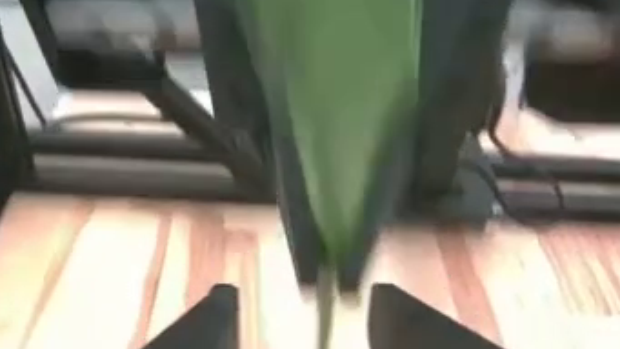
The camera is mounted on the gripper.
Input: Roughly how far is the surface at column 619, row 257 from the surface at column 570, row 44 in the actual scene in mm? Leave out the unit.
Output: 404
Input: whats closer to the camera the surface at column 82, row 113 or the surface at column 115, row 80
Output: surface at column 115, row 80
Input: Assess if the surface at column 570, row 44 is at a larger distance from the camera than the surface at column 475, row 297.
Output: No
